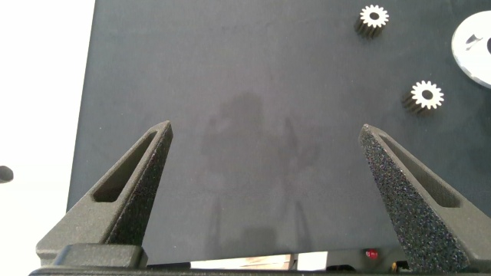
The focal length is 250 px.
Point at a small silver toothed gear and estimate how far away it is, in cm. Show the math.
Location: (372, 20)
Edge pixels: (360, 15), (384, 27)
Size in the image = √((384 − 360)² + (27 − 15)²) = 27 px
Real size ≈ 4.1 cm
Depth = focal length × real size ÷ size in the image = 250 × 4.1 ÷ 27 = 38.0 cm
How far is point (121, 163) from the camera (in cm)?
9.1
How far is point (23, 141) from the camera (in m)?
0.365
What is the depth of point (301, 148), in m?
0.346
